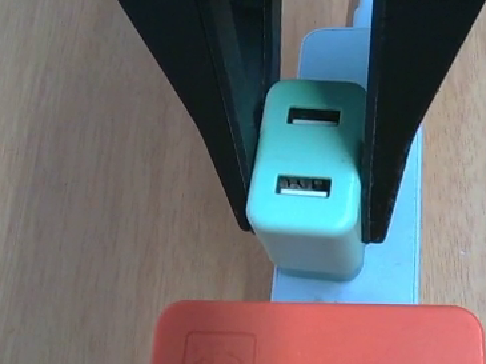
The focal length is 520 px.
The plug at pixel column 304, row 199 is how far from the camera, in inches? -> 4.6
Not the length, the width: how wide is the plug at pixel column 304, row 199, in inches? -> 1.0
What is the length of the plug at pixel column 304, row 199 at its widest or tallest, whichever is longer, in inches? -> 2.1
